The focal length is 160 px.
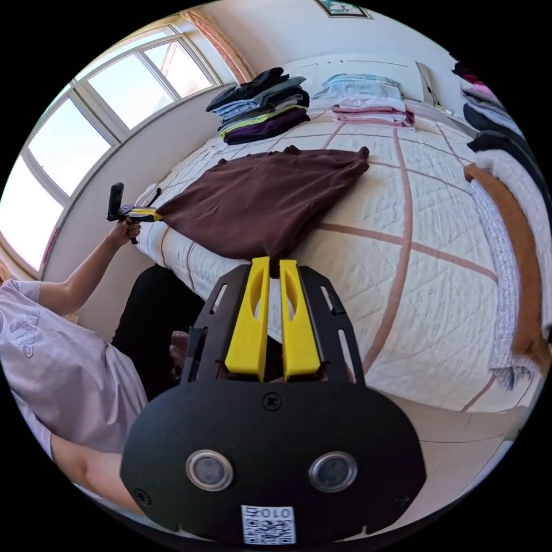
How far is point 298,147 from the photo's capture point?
1.125 ft

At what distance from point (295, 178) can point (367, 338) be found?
27.6 cm

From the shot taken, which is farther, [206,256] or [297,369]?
[206,256]

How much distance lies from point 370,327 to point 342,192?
199 millimetres

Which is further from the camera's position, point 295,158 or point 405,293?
point 295,158

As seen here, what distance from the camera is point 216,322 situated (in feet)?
0.25

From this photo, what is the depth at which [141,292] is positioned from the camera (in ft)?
1.12

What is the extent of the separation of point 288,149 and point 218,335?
0.42m

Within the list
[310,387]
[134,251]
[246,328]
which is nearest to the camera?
[310,387]

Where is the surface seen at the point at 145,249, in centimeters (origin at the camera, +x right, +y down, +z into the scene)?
(-53.2, -13.3, 51.8)

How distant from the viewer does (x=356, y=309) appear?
0.16 meters

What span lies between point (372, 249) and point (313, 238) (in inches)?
2.98

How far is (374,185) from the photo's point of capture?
20.2cm

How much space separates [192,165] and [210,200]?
0.66m

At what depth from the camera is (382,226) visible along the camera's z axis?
0.17 m

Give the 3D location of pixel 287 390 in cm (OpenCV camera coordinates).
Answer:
(0.4, 3.7, 4.8)

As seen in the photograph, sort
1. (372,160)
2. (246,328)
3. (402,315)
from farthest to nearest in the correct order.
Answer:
(372,160) → (402,315) → (246,328)

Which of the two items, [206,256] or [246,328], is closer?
[246,328]

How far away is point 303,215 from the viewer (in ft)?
0.66

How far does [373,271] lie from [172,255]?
1.377ft

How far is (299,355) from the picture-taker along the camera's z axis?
6.4cm

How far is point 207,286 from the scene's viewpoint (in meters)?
0.29

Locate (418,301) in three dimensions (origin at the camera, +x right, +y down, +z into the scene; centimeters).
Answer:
(14.5, 2.0, 12.7)
